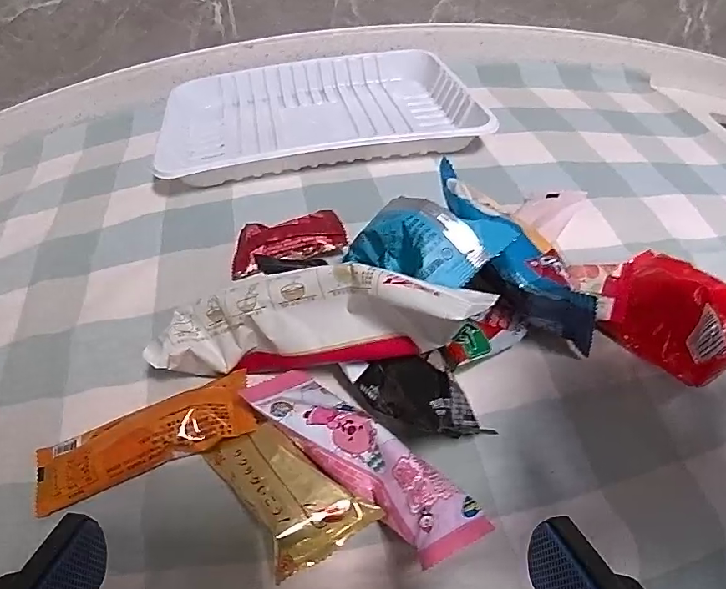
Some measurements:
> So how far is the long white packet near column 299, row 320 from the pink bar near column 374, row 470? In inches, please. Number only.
3.7
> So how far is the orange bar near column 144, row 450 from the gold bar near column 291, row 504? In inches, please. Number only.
3.8
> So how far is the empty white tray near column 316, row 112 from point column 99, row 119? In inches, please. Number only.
11.2
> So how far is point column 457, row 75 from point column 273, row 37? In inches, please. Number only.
9.8
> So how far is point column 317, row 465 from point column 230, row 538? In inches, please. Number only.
2.5
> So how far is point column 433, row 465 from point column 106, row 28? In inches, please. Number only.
25.4
